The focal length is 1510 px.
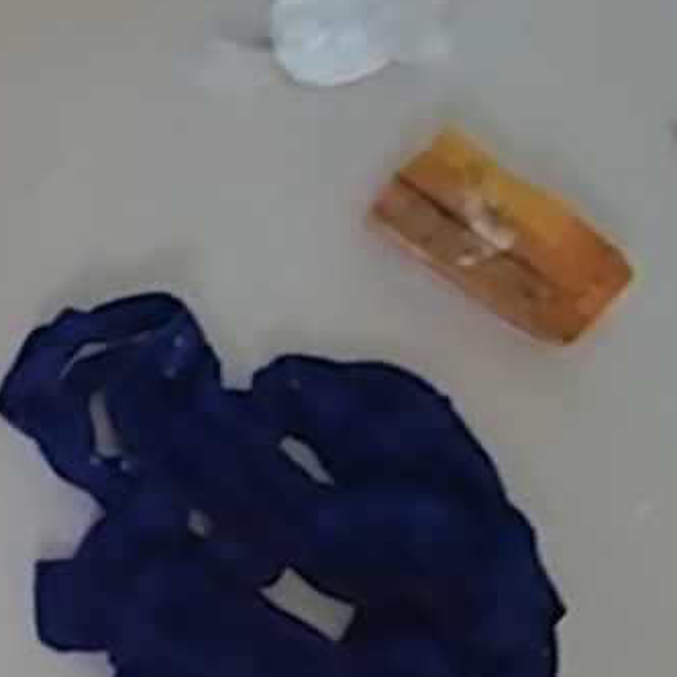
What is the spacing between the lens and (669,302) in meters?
1.148

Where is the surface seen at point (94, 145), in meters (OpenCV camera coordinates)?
(-0.184, -0.145, 1.142)

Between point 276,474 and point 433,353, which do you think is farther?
point 433,353

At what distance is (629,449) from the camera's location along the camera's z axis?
3.322 ft

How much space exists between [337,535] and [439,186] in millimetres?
256

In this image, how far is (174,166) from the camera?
1.109 metres

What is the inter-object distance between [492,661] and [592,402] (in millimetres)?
227

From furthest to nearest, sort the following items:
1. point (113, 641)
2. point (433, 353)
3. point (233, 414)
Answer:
point (433, 353), point (233, 414), point (113, 641)

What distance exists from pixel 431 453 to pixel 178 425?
0.157 m

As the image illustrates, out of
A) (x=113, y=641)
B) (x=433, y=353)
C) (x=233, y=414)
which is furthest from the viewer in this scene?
(x=433, y=353)

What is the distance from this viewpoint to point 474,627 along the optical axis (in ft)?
2.874

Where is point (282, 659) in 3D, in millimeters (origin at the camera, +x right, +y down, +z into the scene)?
(-31, 179, 829)

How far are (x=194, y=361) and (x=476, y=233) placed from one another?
200 mm

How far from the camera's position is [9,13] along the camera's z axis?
1.575 metres

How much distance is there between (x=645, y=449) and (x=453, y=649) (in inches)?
8.74

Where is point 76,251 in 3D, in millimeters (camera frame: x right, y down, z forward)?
(-171, -57, 981)

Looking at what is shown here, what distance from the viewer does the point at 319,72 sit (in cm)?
108.8

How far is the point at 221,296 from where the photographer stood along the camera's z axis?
1069 mm

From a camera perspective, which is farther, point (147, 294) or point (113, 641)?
point (147, 294)

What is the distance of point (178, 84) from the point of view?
110.8 centimetres

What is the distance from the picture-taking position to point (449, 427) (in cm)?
92.0

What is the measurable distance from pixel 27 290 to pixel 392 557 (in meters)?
0.289
